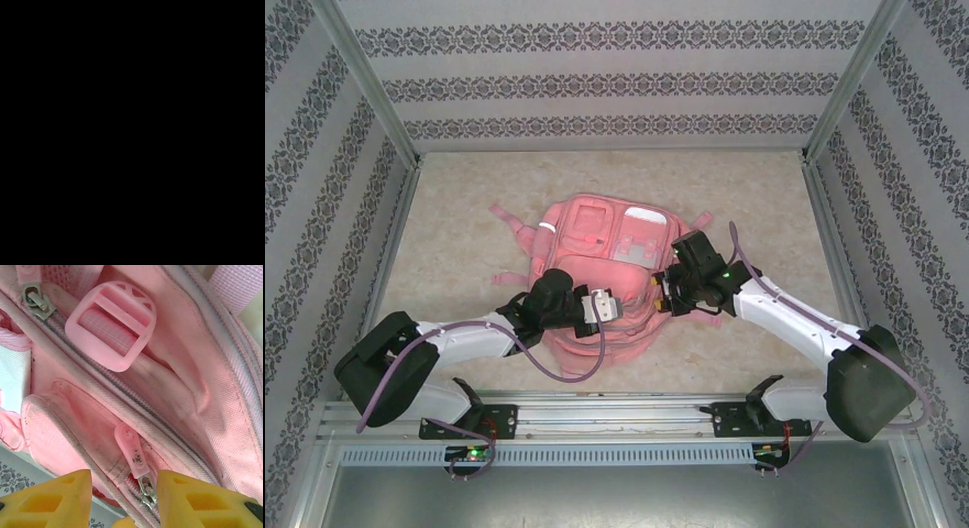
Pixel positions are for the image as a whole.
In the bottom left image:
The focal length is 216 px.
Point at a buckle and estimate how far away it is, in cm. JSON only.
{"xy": [111, 326], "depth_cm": 9.9}
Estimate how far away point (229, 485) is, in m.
0.12
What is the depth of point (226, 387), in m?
0.10
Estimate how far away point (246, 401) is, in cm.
9.8
